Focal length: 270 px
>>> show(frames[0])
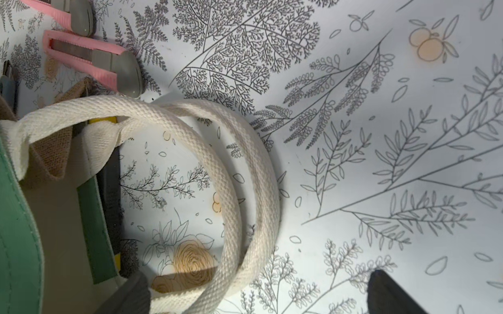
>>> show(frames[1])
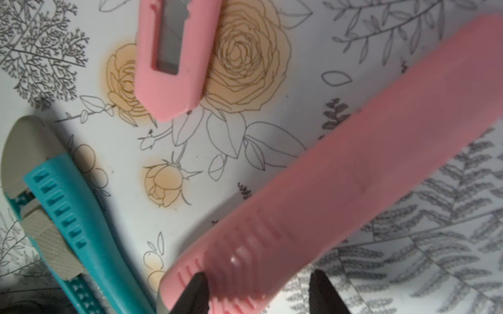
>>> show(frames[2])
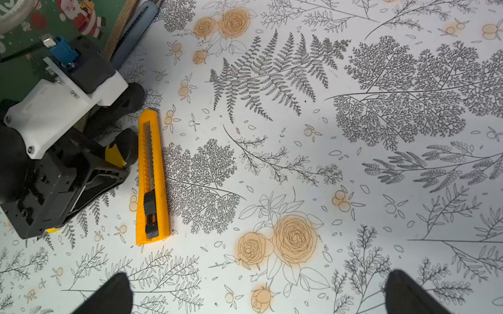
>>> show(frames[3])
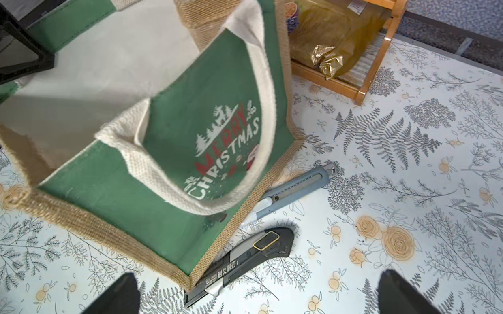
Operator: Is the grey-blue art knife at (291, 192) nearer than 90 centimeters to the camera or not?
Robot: Yes.
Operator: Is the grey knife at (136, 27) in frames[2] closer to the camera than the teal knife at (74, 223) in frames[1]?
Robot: No.
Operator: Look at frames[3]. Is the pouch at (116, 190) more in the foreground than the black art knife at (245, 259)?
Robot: Yes.
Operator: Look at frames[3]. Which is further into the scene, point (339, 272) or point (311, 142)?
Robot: Point (311, 142).
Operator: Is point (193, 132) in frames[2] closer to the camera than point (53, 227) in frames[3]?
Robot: Yes.
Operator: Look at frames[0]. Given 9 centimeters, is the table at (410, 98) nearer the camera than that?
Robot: No.
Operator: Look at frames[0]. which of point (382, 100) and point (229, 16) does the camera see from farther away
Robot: Point (229, 16).
